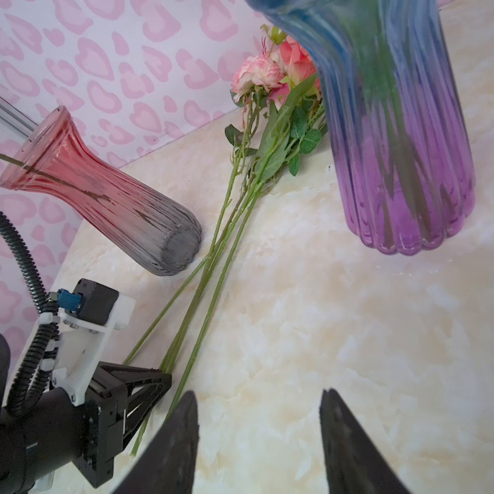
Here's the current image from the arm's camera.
<question>Scanning this image right to left, as in Arabic, would you reach the red vase at (148,225) before or after the centre?
A: after
B: before</question>
<answer>A</answer>
<question>If the image gets a direction arrow showing which way the purple-blue vase at (373,43) must move to reach the gripper, does it point left or right?
A: right
B: left</question>
<answer>B</answer>
<question>A gripper starting at the camera moves straight at a fixed speed. Which of the red vase at (148,225) or the purple-blue vase at (373,43) takes less time to reach?
A: the red vase
B: the purple-blue vase</question>
<answer>B</answer>
<question>If a sonar at the camera pinged, whose echo would come back first, the red vase at (148,225) or the purple-blue vase at (373,43)?
A: the red vase
B: the purple-blue vase</question>
<answer>B</answer>
